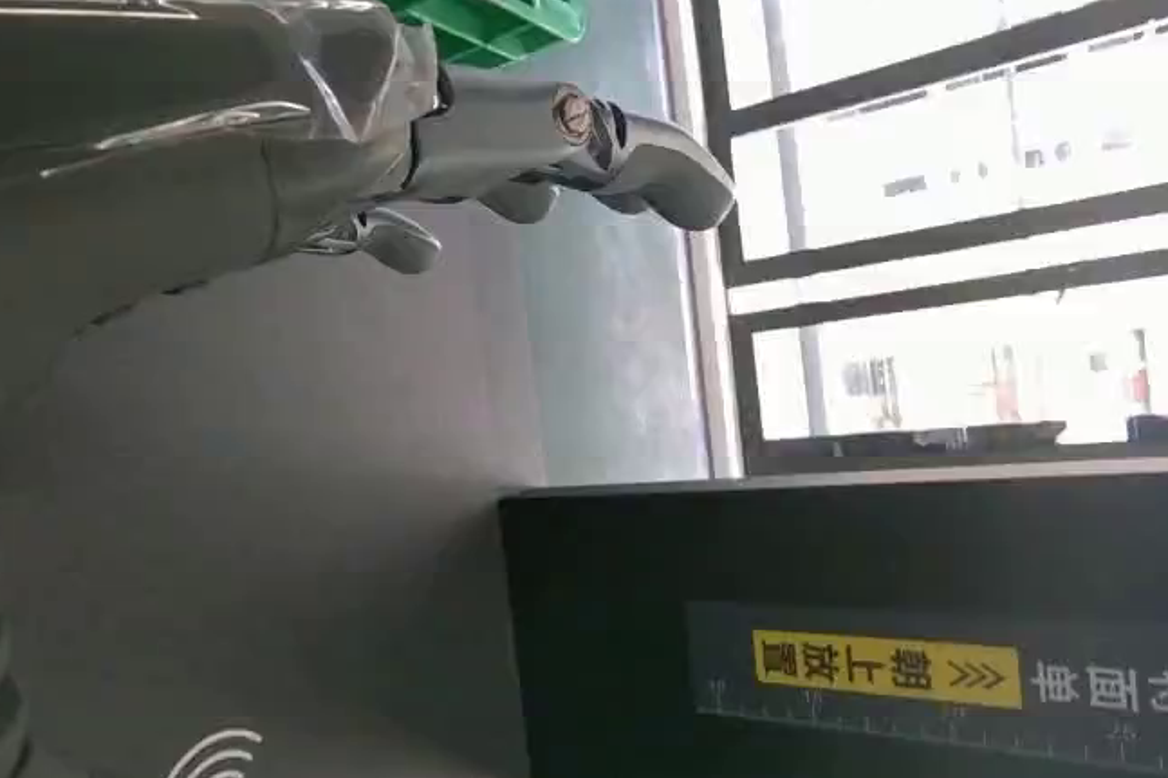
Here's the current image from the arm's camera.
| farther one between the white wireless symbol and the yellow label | the yellow label |
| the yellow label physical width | 1.7 cm |
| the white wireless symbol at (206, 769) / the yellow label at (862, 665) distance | 18.2 cm |
